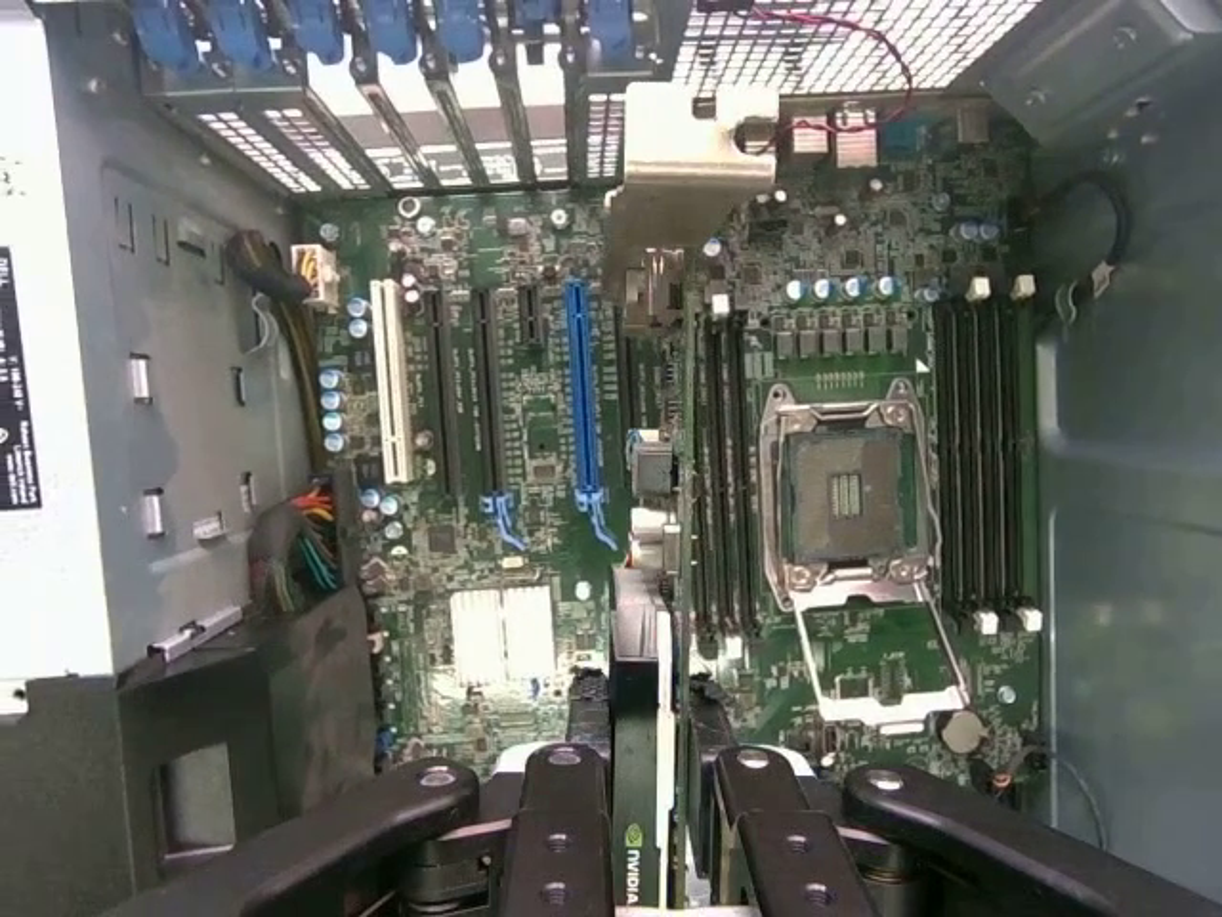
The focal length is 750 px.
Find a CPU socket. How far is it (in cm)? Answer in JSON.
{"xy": [846, 497], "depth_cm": 33.9}
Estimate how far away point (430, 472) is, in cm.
33.2
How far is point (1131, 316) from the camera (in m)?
0.28
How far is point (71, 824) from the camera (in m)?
0.19
